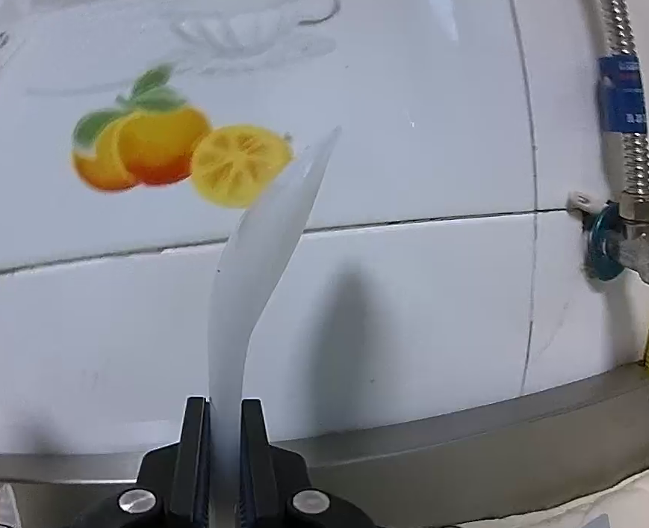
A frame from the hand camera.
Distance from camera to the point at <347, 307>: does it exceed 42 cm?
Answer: no
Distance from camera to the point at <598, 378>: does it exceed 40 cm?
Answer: no
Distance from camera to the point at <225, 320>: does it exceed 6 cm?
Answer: yes
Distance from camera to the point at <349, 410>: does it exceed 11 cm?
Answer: yes
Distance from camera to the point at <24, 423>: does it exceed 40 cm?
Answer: no
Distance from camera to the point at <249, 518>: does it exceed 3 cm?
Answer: yes
